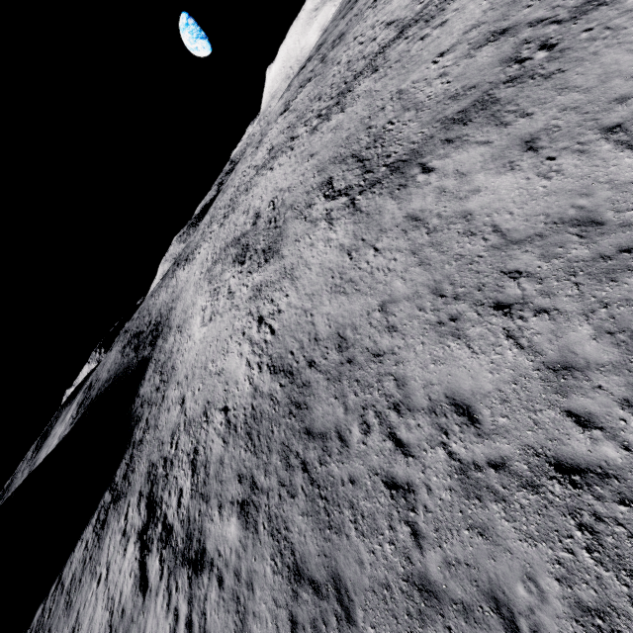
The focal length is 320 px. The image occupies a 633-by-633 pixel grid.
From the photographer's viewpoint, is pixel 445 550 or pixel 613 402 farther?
pixel 445 550

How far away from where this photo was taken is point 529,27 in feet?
43.6

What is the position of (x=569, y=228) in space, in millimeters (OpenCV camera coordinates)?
(6743, -2336, 8445)

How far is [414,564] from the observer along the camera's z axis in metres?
7.43

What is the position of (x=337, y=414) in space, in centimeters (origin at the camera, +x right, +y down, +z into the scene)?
(76, 352, 1130)

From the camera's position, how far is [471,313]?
369 inches

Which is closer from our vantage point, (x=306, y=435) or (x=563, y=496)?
(x=563, y=496)

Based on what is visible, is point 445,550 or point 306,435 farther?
point 306,435

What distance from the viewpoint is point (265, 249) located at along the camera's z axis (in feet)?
84.2

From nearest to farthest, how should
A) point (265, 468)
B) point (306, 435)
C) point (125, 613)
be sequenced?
point (306, 435)
point (265, 468)
point (125, 613)

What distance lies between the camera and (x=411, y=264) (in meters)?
12.1

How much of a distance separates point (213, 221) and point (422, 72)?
52.7m

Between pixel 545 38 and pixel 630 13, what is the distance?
111 inches

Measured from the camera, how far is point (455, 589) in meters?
6.68

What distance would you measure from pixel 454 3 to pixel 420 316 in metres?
22.2

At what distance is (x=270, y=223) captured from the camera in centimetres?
2822

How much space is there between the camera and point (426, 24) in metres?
21.7

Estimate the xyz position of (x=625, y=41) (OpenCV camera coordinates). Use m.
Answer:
(9.48, -8.45, 9.71)

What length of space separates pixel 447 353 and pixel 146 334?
58.9 m

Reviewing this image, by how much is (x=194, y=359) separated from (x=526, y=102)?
2670 cm

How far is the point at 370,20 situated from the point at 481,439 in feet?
152

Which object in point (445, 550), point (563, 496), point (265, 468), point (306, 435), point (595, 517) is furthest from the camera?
point (265, 468)

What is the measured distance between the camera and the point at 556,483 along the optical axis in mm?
6332
